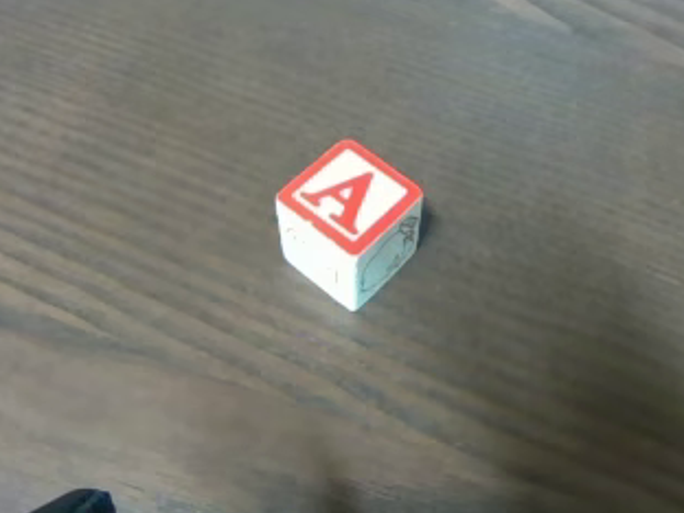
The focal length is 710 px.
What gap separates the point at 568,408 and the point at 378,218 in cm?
7.6

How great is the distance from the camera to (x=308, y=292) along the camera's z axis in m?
0.22

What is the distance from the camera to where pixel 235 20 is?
28.1 centimetres

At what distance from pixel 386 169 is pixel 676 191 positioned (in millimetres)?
108

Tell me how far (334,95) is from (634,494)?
0.17m

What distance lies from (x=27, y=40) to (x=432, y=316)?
0.591ft

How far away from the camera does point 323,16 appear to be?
11.13 inches

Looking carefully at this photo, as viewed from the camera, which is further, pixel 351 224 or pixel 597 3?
pixel 597 3

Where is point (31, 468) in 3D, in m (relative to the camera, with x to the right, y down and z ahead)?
(-0.078, 0.054, 0.191)

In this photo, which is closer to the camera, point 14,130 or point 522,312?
point 522,312

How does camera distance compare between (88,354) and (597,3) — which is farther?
(597,3)

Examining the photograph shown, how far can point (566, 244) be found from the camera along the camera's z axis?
0.737 ft

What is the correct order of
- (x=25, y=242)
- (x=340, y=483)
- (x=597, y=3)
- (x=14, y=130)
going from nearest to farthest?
(x=340, y=483), (x=25, y=242), (x=14, y=130), (x=597, y=3)

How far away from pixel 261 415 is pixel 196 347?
28 mm

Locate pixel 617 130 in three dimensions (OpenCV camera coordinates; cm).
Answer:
(10.1, -4.6, 25.1)

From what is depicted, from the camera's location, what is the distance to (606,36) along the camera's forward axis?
0.28 meters

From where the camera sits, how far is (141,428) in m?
0.20

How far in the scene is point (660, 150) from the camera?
0.805 feet

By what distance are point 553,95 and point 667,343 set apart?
0.10 metres

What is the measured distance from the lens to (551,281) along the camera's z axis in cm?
21.7

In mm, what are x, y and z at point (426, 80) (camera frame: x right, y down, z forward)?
(32, -65, 264)

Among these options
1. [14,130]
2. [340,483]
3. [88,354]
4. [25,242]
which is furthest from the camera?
[14,130]

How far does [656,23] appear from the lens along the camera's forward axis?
0.923 ft
